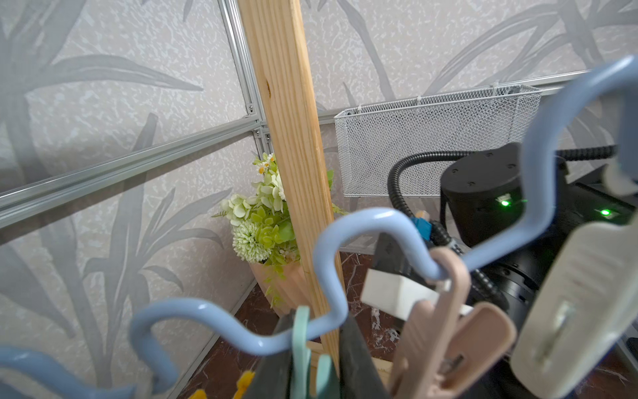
Prompt: Does the mint-green clip near (301,345) or pixel (70,101) sit farther from the camera?
Response: Pixel (70,101)

Prompt: Pixel (462,219) is how far from the camera? Give it in cm. No need to be exact.
Response: Roughly 18cm

Prompt: At what distance from the camera does pixel (521,112) appear? Give it in cm. No need to be exact.
Response: Roughly 43cm

Prompt: Tell me: pixel (226,268) or pixel (84,43), which is nearer the camera?
Response: Pixel (84,43)

Prompt: How far back from the lens is pixel (371,149)? Give it in cm. No need to be exact.
Response: Roughly 58cm

